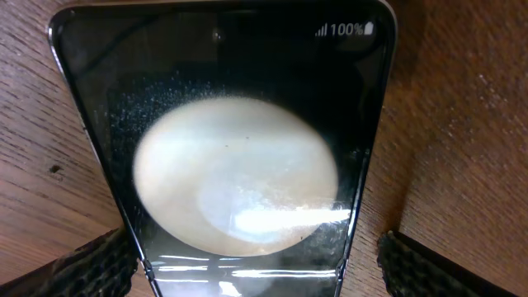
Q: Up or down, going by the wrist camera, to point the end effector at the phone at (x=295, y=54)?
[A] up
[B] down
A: [A]
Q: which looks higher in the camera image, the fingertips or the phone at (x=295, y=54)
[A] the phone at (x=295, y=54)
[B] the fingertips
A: [A]
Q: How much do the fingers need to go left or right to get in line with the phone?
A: right by 0.8cm
